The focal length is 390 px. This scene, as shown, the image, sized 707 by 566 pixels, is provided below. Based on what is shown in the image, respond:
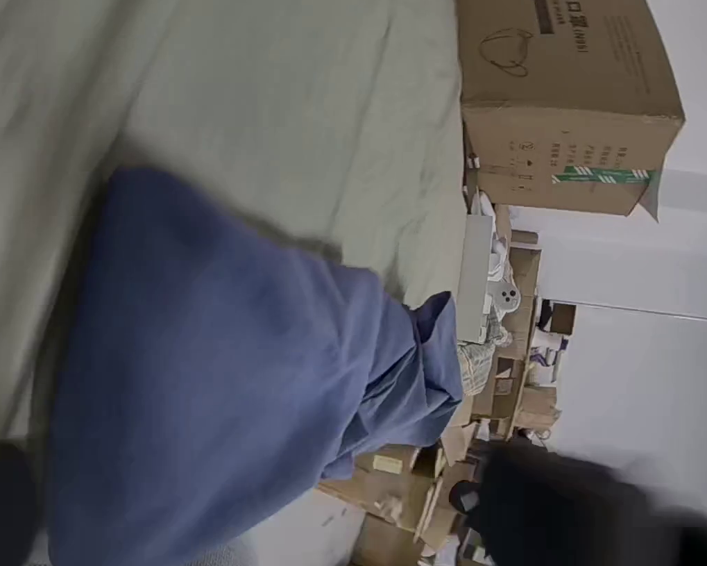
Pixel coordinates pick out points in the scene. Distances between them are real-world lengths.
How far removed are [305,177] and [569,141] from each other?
2.601 ft

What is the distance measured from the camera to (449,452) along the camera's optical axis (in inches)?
55.61

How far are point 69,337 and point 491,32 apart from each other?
3.188ft

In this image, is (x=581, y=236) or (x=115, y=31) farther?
(x=581, y=236)

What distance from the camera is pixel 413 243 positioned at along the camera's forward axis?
0.465 metres

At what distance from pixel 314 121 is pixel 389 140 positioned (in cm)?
14.4

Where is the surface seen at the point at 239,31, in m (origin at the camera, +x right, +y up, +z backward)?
(-0.049, 0.122, -0.160)

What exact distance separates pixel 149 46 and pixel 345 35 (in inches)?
7.48

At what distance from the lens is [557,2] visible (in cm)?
70.7

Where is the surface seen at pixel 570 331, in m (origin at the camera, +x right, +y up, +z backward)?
(1.543, -0.345, -2.560)

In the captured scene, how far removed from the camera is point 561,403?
97.14 inches

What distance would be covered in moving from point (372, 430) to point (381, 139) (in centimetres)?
24.2

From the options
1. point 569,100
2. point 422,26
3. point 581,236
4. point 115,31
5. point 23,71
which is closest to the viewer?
point 23,71

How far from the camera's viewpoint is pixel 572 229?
2.449m

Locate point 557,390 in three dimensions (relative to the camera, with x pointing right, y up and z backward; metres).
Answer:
(1.434, -0.731, -2.495)

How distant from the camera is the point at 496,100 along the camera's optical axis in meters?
0.737

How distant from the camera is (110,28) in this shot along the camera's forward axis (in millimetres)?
100

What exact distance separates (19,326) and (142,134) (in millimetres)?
80

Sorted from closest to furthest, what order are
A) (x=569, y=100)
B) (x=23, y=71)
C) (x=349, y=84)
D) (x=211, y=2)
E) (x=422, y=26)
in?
(x=23, y=71) → (x=211, y=2) → (x=349, y=84) → (x=422, y=26) → (x=569, y=100)

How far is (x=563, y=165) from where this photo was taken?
88.4cm

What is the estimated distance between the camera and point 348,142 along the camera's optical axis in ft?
0.916

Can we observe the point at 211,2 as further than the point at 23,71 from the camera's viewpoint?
Yes
